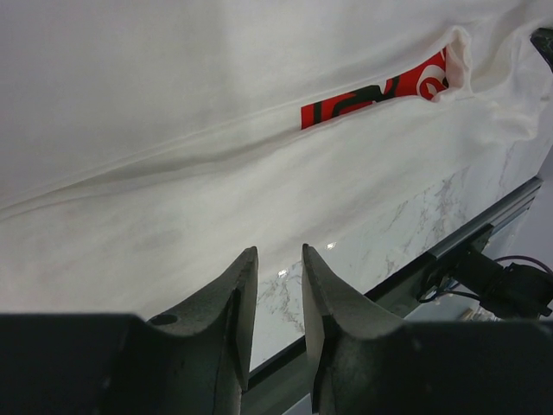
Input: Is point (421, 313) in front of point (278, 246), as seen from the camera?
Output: nope
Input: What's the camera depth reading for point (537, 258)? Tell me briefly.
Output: 782 mm, roughly.
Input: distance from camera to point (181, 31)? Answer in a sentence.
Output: I'd estimate 153 mm.
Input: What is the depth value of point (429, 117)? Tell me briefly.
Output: 313 mm, roughly.
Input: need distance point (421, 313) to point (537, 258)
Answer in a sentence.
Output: That's roughly 383 mm.
